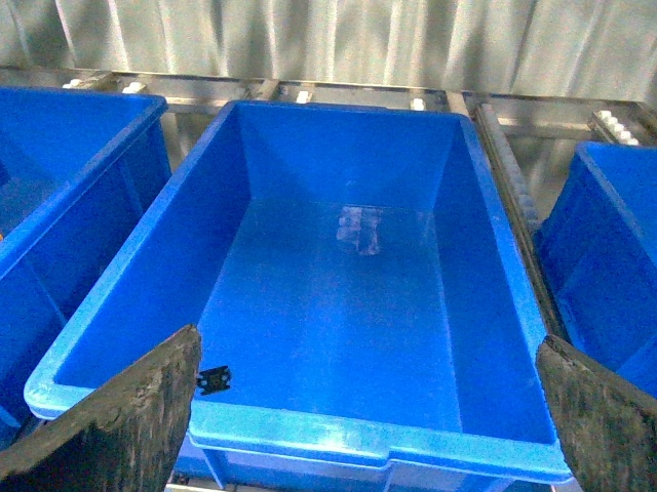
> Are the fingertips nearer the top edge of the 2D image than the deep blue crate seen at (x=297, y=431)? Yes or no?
yes
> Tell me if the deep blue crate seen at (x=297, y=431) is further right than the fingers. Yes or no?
no
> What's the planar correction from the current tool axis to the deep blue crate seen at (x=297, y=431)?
1 inch left and 5 inches down
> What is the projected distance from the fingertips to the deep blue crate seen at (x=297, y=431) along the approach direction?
3 inches
